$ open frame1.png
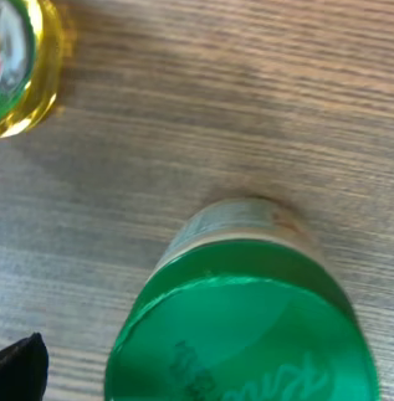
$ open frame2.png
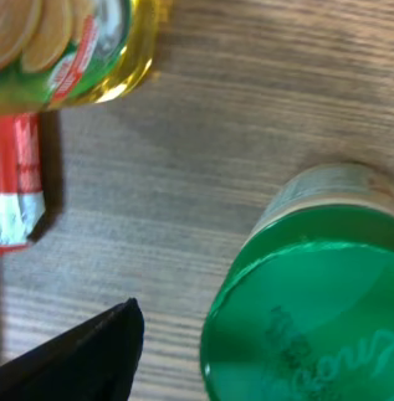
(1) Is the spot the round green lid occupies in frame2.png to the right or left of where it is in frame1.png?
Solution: right
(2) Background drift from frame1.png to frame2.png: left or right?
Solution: right
